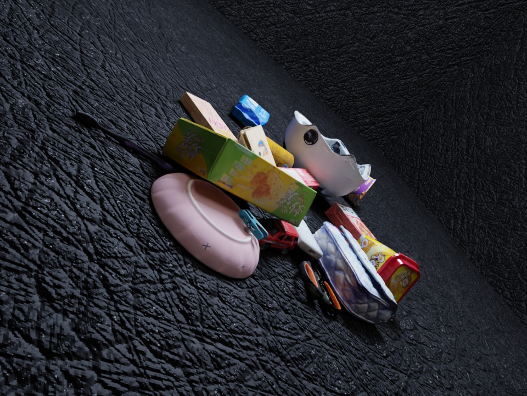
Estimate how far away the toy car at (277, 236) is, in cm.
84.6
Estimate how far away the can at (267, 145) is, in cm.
118.0
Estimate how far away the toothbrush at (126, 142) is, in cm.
73.6
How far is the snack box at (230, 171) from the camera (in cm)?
81.4
